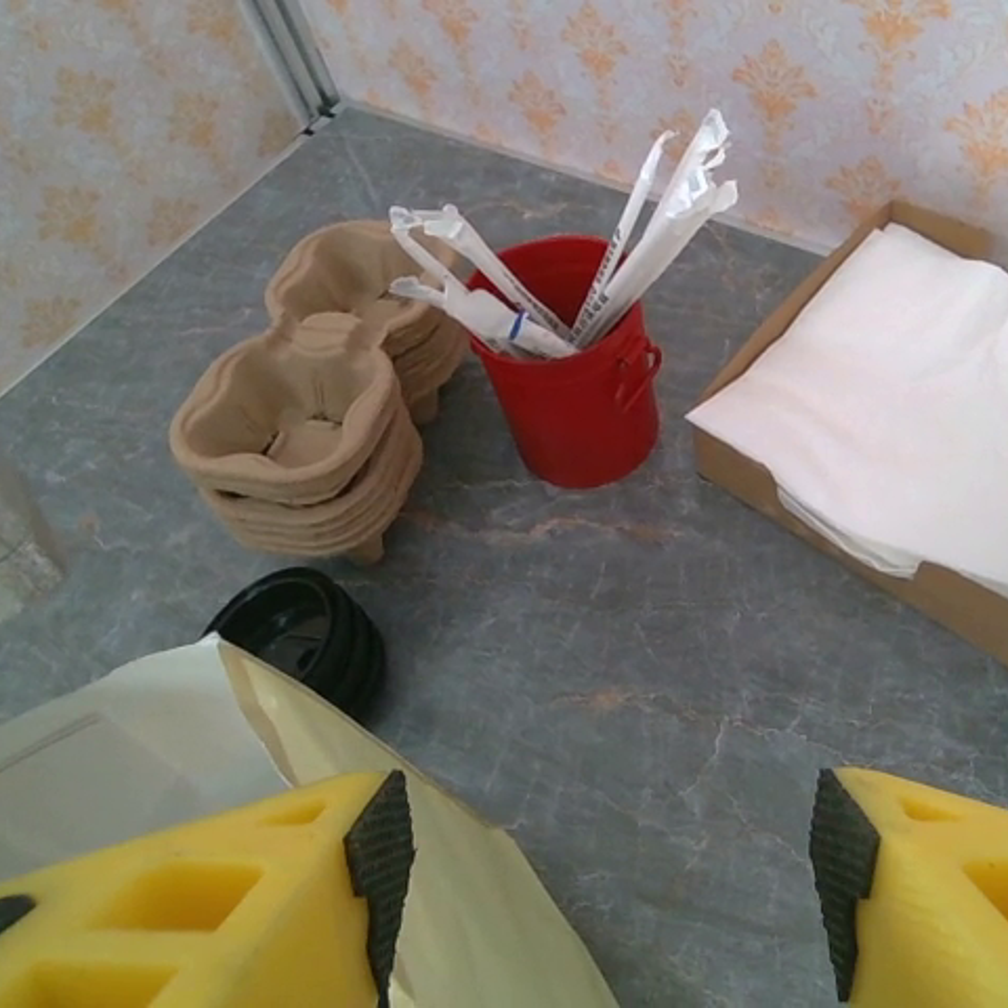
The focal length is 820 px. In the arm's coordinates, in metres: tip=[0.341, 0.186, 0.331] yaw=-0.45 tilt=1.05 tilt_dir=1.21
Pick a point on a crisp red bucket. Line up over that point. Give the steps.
Crisp red bucket: pixel (582, 414)
Where the gripper would land: (723, 982)
Error right in the picture ≈ -0.051 m
Error up in the picture ≈ 0.261 m
Picture right, in the arm's axes = (cos(yaw), sin(yaw)) = (cos(-0.45), sin(-0.45)) = (0.900, -0.435)
Picture up, in the arm's axes = (-sin(yaw), cos(yaw)) = (0.435, 0.900)
Move = error right × picture right + error up × picture up = -0.051 × (0.900, -0.435) + 0.261 × (0.435, 0.900) = (0.068, 0.257) m
New position = tip + move = (0.341, 0.186) + (0.068, 0.257) = (0.409, 0.443) m
Length of the move = √(0.068² + 0.257²) = 0.266 m
Already lined up (within 0.02 m)? 0.266 ≥ 0.02, so no
